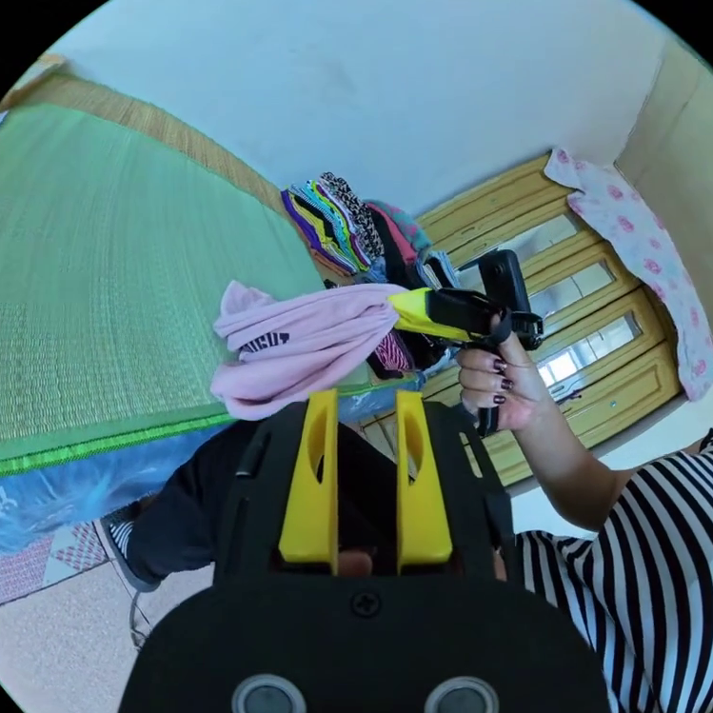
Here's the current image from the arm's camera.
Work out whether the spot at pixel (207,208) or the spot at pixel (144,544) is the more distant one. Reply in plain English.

I think the spot at pixel (207,208).

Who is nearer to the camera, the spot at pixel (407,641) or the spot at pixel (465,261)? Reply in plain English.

The spot at pixel (407,641), by the look of it.

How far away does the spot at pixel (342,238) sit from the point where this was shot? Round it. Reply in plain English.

Maybe 101 centimetres.

